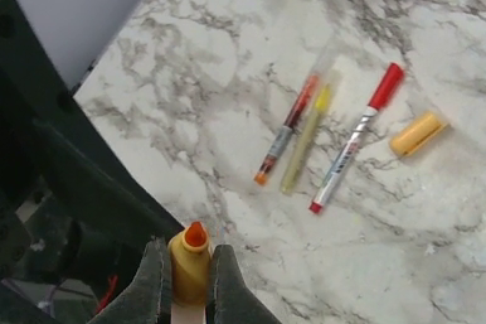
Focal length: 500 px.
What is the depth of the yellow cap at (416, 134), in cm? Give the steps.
Actual size ≈ 4.2 cm
Edge pixels: (394, 152), (440, 116)
Apparent size = √((440 - 394)² + (152 - 116)²) = 58 px
Distance from the camera = focal length × actual size / apparent size = 500 × 4.2 / 58 = 36.2 cm
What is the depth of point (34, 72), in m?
0.174
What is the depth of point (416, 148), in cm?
37.9
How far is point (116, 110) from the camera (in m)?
0.615
